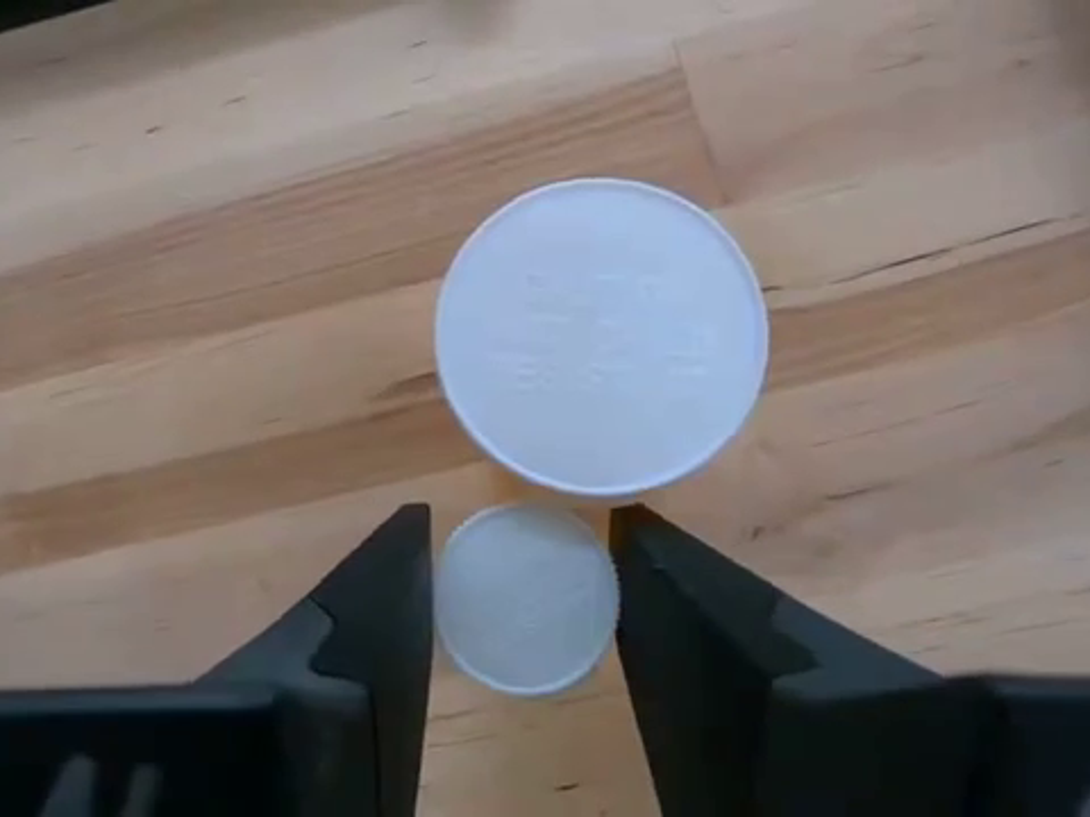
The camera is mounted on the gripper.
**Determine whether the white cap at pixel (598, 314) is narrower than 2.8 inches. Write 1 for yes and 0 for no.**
1

